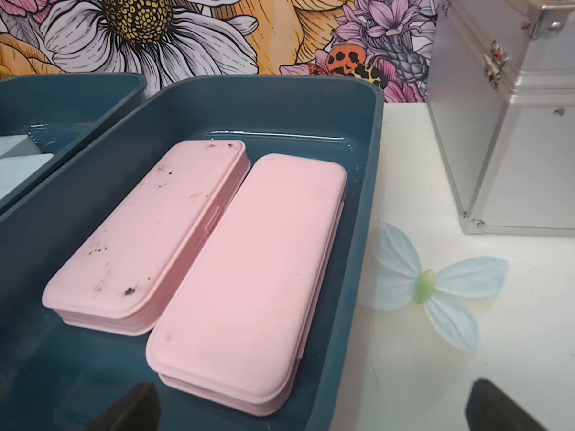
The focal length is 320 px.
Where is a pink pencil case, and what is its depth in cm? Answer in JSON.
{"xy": [110, 290], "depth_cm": 21.7}
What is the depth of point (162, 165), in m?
0.328
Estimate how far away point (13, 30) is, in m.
0.480
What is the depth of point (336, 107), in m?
0.357
